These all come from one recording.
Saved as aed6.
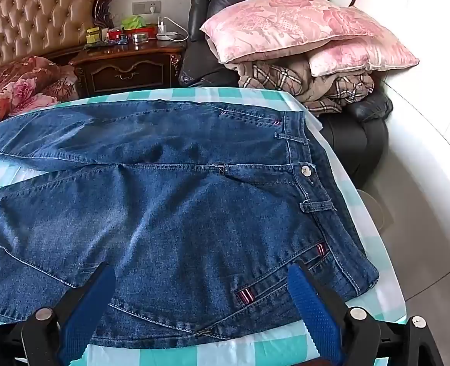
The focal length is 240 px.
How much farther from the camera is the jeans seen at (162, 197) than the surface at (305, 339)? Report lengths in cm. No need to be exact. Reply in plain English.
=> 10 cm, approximately.
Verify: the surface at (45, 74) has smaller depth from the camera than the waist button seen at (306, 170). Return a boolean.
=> false
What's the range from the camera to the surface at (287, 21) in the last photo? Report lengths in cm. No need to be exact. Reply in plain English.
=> 63 cm.
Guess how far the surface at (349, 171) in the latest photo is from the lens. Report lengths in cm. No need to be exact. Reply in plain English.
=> Approximately 92 cm.
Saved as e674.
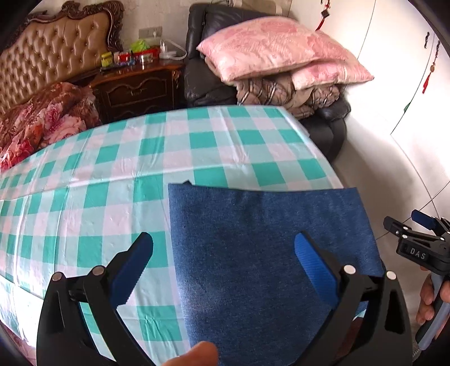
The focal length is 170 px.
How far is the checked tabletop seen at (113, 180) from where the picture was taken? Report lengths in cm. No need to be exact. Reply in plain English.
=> 29 cm or so.
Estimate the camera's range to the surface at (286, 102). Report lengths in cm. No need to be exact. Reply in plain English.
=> Maybe 67 cm.
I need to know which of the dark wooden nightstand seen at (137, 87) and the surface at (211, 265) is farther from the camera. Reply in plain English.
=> The more distant is the dark wooden nightstand seen at (137, 87).
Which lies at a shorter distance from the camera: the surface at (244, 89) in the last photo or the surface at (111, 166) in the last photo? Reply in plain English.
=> It's the surface at (111, 166) in the last photo.
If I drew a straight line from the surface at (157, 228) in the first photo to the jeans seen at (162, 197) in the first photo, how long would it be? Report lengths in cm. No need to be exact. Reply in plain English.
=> It comes to 5 cm.
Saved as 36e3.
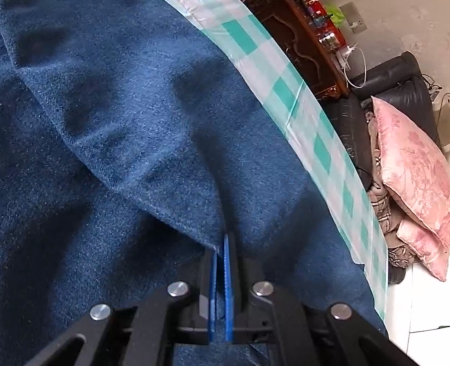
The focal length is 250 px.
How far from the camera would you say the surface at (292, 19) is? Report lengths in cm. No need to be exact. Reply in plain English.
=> I'd say 80 cm.
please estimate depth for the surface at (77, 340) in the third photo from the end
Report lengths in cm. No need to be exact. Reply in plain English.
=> Depth: 6 cm.
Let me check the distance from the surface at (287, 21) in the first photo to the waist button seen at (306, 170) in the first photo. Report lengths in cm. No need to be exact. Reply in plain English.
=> About 59 cm.
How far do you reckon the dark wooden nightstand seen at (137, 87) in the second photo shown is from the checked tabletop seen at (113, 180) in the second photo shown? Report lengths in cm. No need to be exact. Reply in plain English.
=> Roughly 79 cm in a straight line.
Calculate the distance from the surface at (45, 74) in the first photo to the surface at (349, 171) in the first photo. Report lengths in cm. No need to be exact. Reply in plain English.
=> About 154 cm.
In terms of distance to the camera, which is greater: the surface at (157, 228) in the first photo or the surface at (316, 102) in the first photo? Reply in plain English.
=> Probably the surface at (316, 102) in the first photo.
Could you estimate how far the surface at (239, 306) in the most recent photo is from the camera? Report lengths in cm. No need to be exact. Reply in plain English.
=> Close to 8 cm.
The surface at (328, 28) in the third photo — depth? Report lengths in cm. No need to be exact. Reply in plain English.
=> Around 92 cm.
